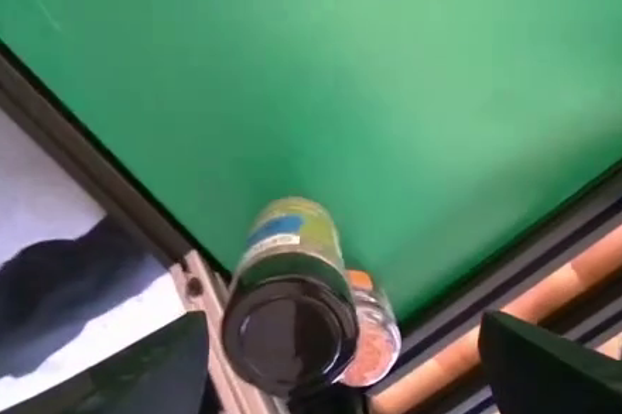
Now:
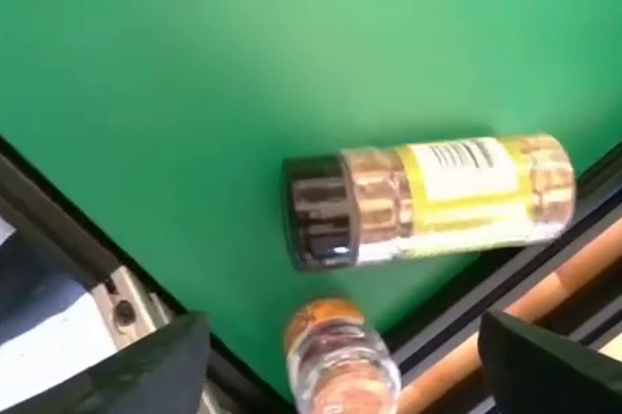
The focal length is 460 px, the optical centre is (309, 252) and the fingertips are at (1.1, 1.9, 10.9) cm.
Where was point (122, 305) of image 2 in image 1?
[193, 281]
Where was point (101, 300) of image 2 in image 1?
[176, 276]
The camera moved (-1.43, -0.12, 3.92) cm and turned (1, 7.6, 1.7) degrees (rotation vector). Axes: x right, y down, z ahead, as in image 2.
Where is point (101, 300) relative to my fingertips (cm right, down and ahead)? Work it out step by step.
In image 1: (176, 276)
Lens distortion: small
With the camera's turn undone = (176, 276) rotated by (-1, -7.6, -1.7) degrees = (108, 291)
Disparity in y = 291 - 300 = -9 px, too small to triangulate
Estimated depth ≈ 19.9 cm
Right of the camera = (x - centre x) × depth / focal length = (101 - 309) × 19.9 / 460 = -9.0 cm
Down from the camera = (y - centre y) × depth / focal length = (300 - 252) × 19.9 / 460 = 2.1 cm
From the fingertips = (right, down, depth) - fingertips = (-9.0, 2.1, 19.9) - (1.1, 1.9, 10.9) = (-10.1, 0.2, 9.0) cm
Between the fingers? no
